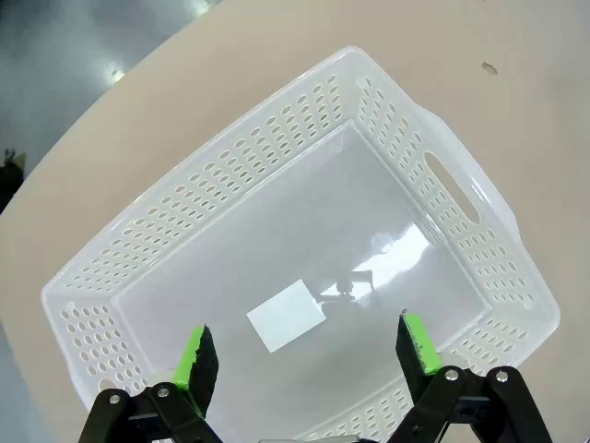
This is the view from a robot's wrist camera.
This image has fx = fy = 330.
the white label seen at (285,316) grasp width (millimeters): 35
object length the white label seen at (285,316) (millimeters): 51
distance the basket seen at (276,137) to the white label seen at (285,316) (millimeters): 129
